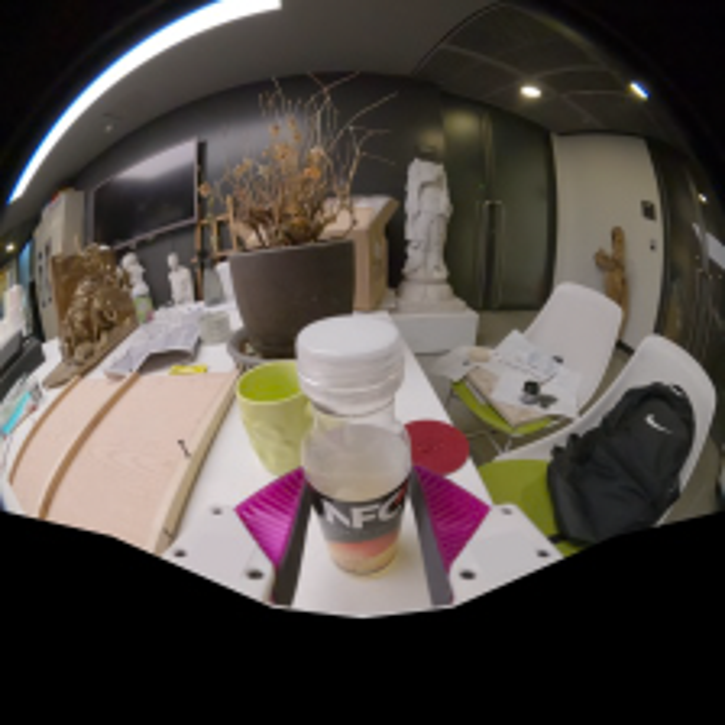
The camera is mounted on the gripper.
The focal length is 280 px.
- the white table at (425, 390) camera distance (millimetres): 413
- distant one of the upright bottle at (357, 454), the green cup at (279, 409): green cup
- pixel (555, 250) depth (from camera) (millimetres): 2828
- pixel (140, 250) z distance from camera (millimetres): 1966
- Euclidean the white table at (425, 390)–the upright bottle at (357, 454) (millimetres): 325
